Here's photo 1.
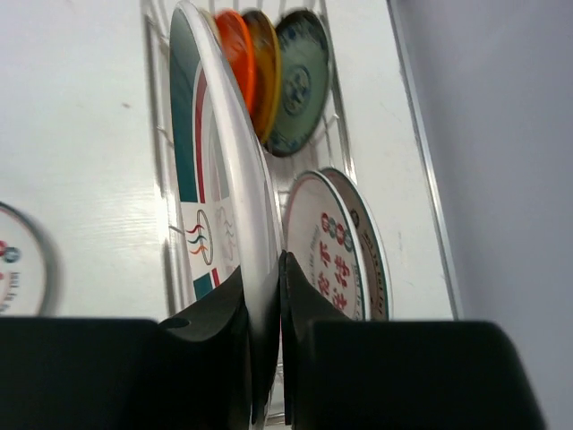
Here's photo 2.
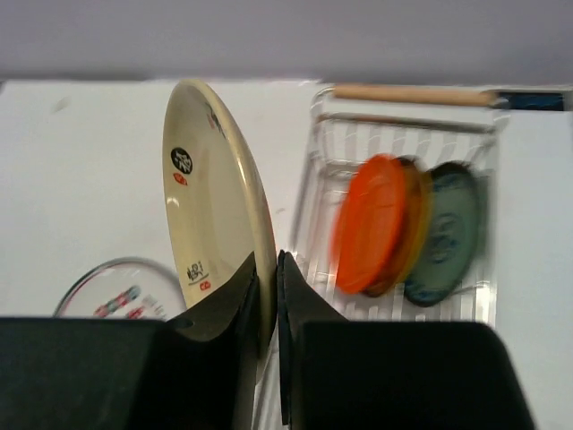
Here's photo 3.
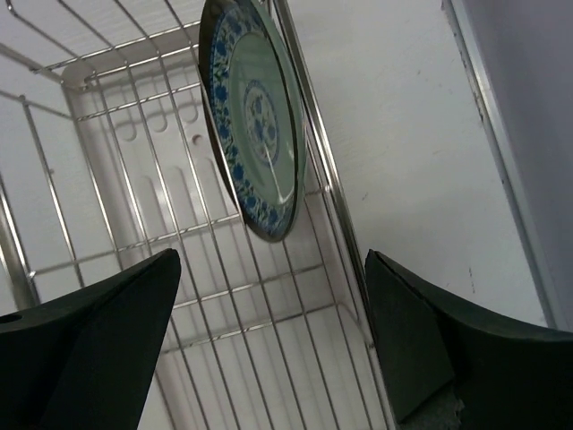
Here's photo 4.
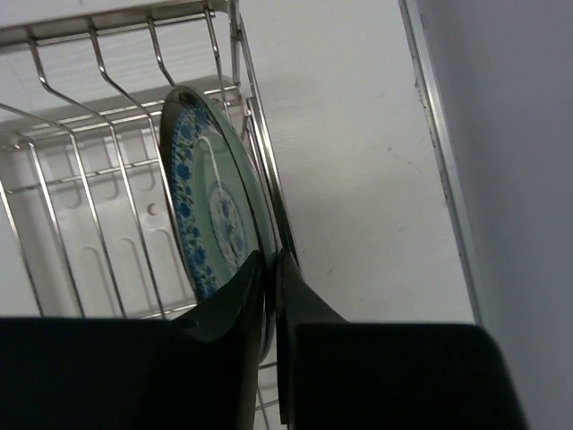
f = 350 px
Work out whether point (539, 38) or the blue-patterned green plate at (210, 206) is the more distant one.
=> point (539, 38)
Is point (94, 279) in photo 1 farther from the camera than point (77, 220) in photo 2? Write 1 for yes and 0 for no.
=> 0
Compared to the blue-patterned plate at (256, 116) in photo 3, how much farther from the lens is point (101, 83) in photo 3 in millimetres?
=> 76 mm
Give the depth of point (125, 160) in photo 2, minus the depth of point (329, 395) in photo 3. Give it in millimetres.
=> 258 mm
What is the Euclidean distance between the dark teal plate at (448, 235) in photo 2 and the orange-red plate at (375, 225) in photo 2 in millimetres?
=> 87 mm
